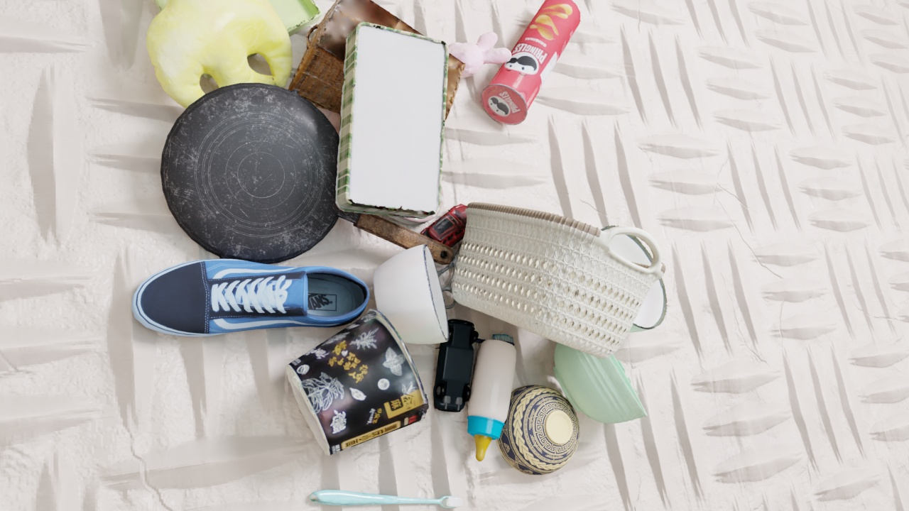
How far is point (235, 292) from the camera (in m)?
0.646
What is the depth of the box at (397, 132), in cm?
73.0
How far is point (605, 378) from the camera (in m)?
0.806
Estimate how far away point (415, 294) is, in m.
0.715
